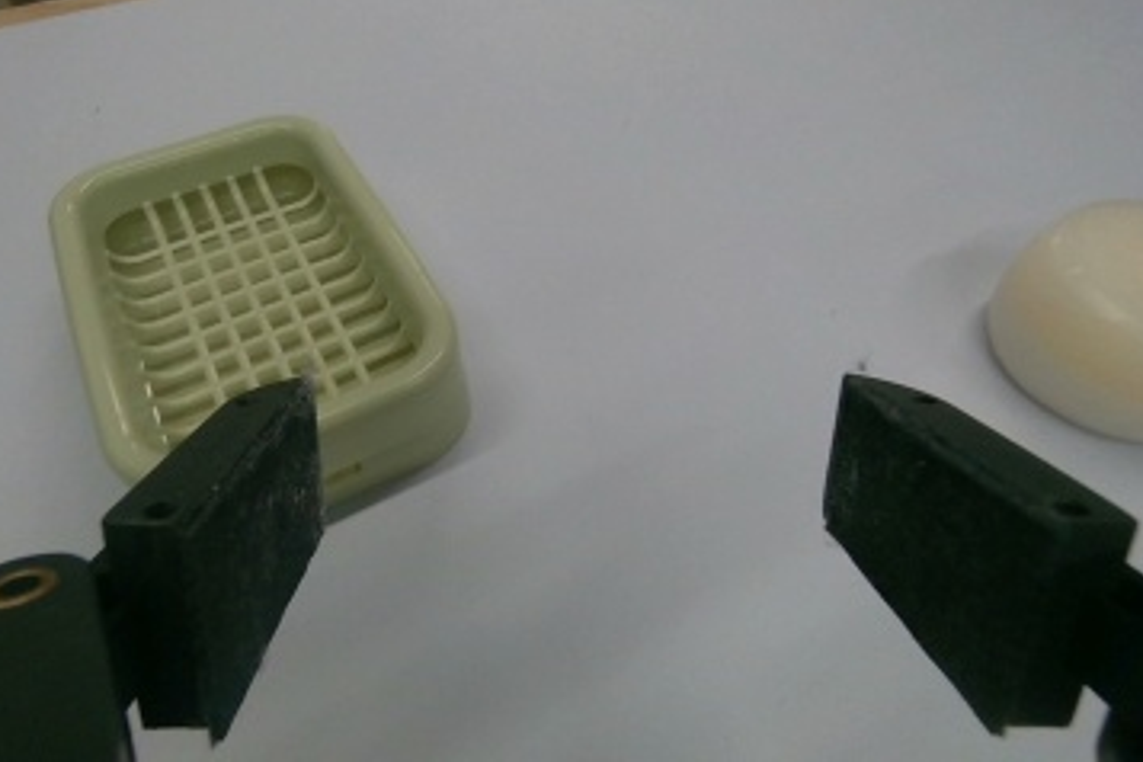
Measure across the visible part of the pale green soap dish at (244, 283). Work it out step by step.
Real size ≈ 8.4 cm
Opposite edges: (85, 368), (427, 275)
Size in the image = √((427 - 85)² + (368 - 275)²) = 354 px
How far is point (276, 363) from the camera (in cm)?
18.1
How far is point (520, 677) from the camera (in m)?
0.151
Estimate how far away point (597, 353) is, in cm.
20.5
